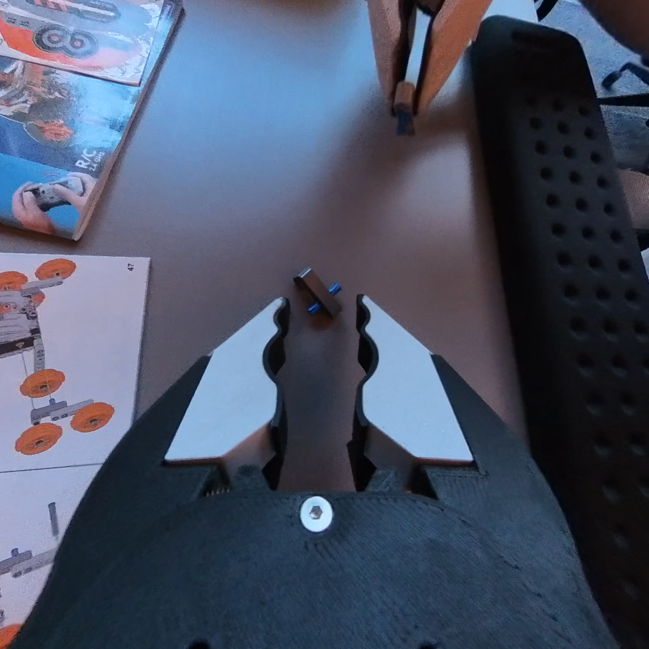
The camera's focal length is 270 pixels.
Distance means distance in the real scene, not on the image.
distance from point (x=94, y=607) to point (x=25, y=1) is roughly 30.9 cm
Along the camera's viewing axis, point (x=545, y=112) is 20.0 cm out.
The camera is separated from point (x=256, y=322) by 11.2 cm.
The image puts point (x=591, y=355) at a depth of 16.1 cm.
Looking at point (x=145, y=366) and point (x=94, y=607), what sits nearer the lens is point (x=94, y=607).
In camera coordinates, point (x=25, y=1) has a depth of 16.6 cm.
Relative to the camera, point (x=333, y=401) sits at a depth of 15.0 cm.
